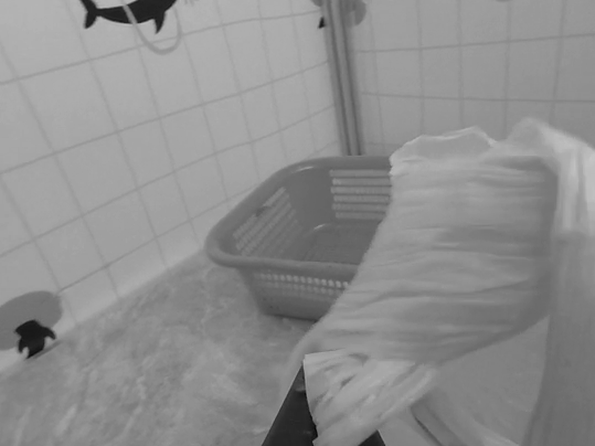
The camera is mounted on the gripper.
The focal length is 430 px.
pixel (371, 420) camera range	6.7 cm
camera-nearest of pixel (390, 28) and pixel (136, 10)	pixel (136, 10)
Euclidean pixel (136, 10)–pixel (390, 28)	41.2 cm
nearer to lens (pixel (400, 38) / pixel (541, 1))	pixel (541, 1)
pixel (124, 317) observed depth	53.4 cm
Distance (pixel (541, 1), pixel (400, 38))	22.4 cm
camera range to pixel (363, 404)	7.2 cm
